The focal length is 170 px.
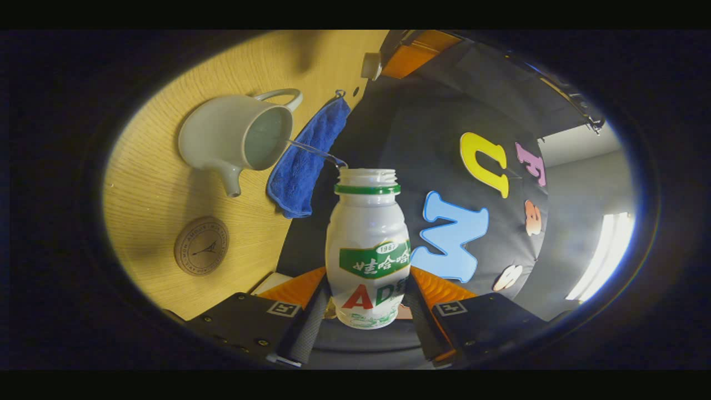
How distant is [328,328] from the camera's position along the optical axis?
42.1cm

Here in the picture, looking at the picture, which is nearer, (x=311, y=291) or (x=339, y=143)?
(x=311, y=291)

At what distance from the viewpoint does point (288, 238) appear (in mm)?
457

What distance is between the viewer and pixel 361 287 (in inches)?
3.94

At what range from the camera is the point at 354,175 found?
0.306 feet

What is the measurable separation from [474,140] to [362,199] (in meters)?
0.586

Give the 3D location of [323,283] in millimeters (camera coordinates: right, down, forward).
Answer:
(-24, 59, 113)

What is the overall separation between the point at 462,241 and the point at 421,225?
17.0 cm

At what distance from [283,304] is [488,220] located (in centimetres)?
62.9

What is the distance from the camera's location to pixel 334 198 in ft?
1.566

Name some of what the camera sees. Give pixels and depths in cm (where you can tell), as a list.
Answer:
- round cork coaster (201,253)
- wooden table (150,205)
- pale ceramic teapot (233,139)
- green label (363,264): 9.5 cm
- thin stream (311,151)

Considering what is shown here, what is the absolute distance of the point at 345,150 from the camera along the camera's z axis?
48.1 cm

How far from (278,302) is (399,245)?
82 mm

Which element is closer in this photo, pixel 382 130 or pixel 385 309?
pixel 385 309

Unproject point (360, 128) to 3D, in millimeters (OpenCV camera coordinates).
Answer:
(14, -309, 475)

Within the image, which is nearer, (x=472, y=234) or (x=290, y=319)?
(x=290, y=319)

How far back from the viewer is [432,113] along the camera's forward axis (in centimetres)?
44.1

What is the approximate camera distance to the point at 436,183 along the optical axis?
1.503 feet
